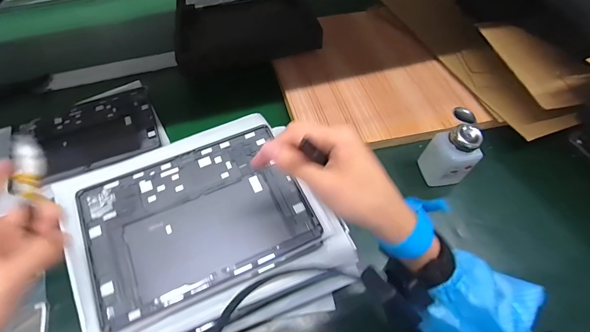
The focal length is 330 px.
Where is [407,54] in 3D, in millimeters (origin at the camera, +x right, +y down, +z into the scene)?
(225, -227, 695)

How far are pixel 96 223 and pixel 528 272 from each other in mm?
593

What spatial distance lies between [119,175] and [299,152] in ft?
0.85

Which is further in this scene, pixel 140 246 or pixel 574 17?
pixel 574 17

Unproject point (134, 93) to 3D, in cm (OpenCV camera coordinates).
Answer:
(-32.7, -14.7, 63.8)

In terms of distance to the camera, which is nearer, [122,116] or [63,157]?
[63,157]

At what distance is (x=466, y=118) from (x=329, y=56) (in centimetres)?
28.4

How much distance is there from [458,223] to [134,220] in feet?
1.53

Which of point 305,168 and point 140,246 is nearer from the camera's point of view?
point 305,168

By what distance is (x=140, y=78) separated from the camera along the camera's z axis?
661mm

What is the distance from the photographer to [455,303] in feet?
1.03

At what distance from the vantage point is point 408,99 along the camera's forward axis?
0.61 meters

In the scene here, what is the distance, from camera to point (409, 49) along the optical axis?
70.1 cm

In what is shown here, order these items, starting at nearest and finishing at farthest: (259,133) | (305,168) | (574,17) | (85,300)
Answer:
1. (305,168)
2. (85,300)
3. (259,133)
4. (574,17)

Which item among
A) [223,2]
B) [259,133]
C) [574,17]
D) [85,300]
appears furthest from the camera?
[223,2]

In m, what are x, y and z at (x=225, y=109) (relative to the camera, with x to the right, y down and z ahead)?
(-0.144, -0.116, 0.667)

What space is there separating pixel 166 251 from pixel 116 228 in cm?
6.6

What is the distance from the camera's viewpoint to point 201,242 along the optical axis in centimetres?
37.8

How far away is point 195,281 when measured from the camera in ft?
1.17

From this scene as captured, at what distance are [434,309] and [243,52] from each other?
547 mm

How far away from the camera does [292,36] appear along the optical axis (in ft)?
2.15

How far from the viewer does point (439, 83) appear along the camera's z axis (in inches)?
25.53

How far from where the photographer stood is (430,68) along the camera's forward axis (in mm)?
678
